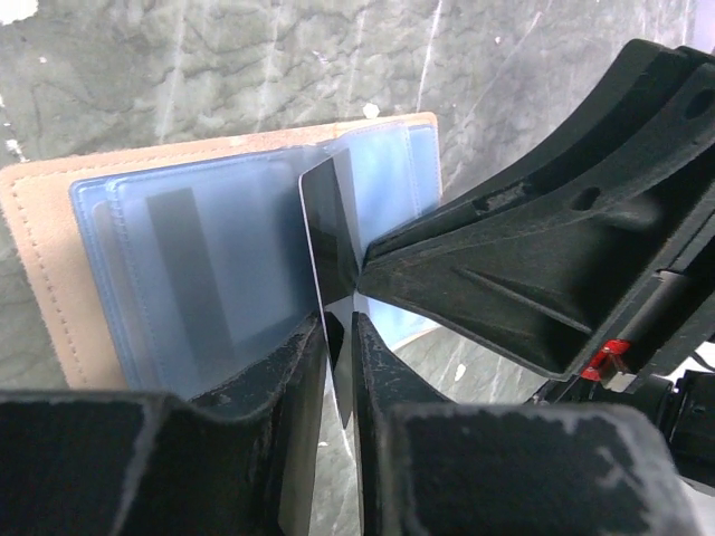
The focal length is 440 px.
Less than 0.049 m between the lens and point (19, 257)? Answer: Nope
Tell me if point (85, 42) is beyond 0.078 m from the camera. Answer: Yep
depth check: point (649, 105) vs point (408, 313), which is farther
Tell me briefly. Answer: Between point (649, 105) and point (408, 313), the object deeper in the scene is point (408, 313).
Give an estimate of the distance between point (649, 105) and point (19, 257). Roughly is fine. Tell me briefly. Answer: In the real scene, point (649, 105) and point (19, 257) are separated by 0.18 m, point to point.
